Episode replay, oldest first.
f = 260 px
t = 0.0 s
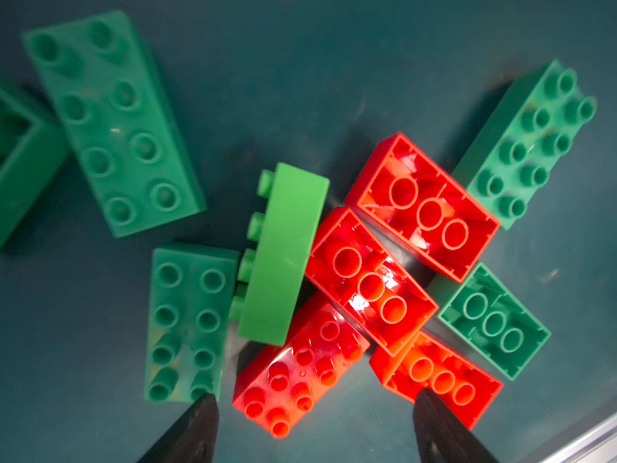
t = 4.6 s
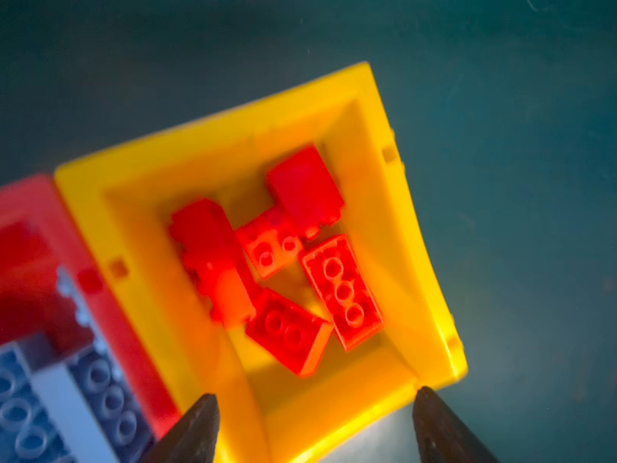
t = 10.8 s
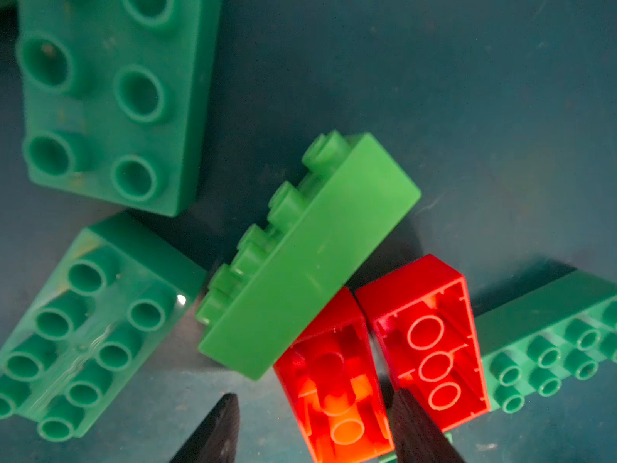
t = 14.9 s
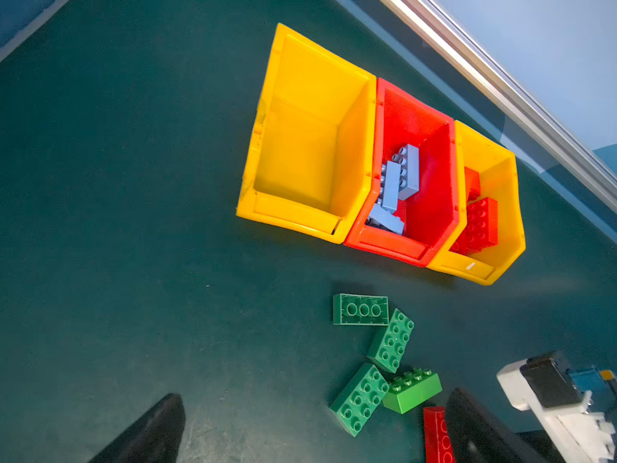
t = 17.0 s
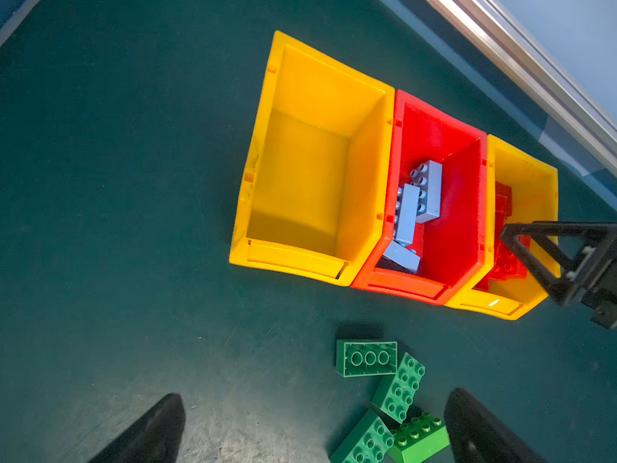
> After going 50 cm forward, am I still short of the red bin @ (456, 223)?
no
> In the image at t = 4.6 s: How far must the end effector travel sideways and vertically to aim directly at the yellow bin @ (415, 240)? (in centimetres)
right 5 cm / up 3 cm
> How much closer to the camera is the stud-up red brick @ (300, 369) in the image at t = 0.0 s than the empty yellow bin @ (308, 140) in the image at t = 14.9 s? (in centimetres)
22 cm
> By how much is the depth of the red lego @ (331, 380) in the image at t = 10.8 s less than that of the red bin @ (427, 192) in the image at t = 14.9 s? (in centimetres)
26 cm
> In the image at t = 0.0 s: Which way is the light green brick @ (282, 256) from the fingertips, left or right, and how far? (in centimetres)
left 1 cm
